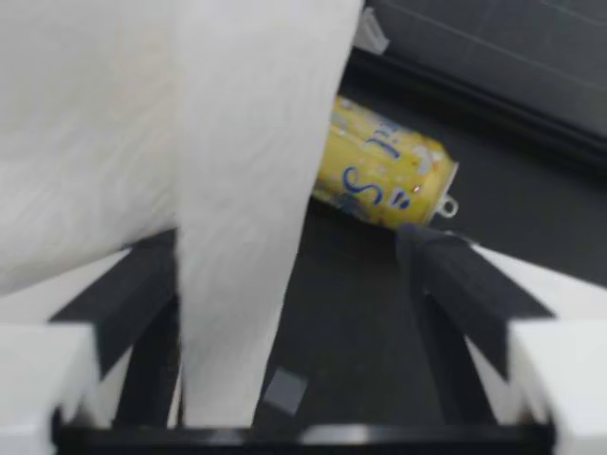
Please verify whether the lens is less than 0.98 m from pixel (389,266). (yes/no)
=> yes
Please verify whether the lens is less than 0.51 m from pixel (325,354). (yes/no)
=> yes
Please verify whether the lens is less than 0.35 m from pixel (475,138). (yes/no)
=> no
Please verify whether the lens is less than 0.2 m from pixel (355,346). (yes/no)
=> no
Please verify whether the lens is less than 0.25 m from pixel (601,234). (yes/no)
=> no
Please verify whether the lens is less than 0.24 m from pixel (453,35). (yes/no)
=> no
